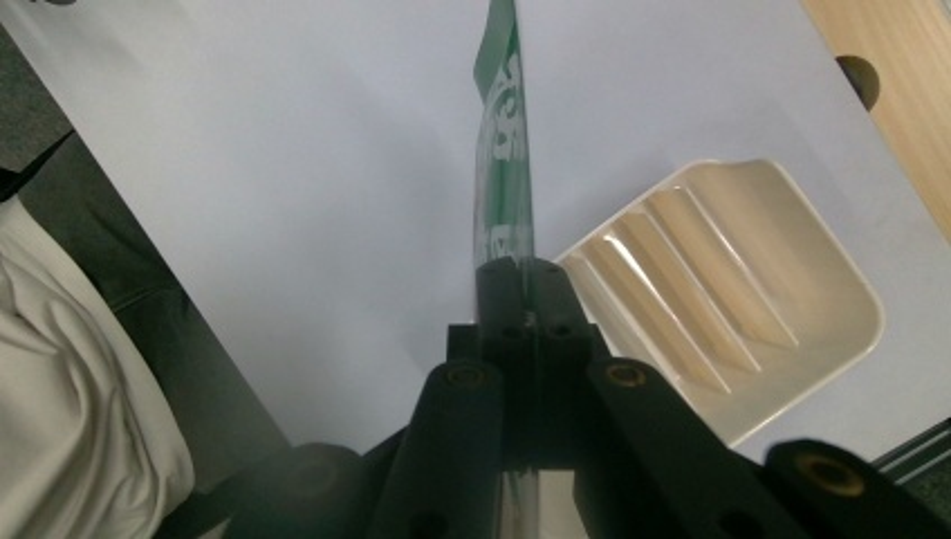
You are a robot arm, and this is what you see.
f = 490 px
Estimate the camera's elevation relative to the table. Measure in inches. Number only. 14.3
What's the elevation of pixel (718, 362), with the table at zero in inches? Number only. 0.7
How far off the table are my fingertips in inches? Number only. 9.9
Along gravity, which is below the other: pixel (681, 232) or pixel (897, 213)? pixel (897, 213)
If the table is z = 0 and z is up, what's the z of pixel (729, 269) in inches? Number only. 1.1
